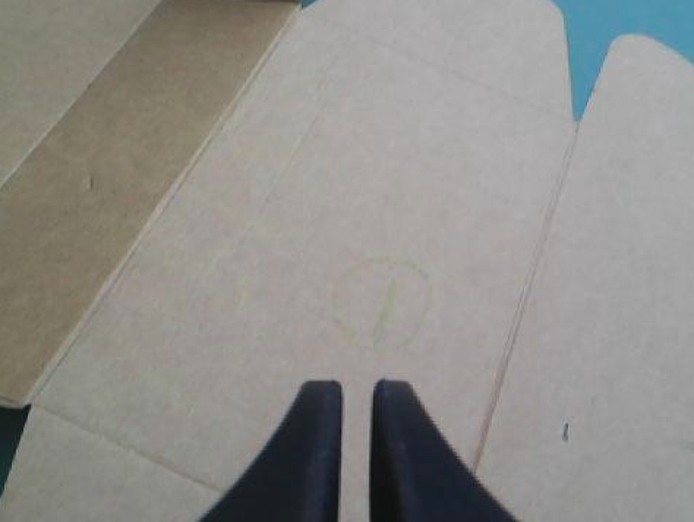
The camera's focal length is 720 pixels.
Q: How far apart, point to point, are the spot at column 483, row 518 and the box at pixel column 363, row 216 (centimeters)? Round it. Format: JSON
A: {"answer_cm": 32}
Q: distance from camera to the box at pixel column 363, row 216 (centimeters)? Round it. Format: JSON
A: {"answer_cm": 39}
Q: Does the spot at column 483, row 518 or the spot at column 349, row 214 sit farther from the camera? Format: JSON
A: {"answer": "spot at column 349, row 214"}
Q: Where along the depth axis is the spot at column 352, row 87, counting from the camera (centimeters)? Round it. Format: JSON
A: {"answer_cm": 44}
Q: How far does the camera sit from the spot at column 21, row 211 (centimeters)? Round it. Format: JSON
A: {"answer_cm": 38}
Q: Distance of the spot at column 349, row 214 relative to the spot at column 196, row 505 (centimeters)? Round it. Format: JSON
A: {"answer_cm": 17}
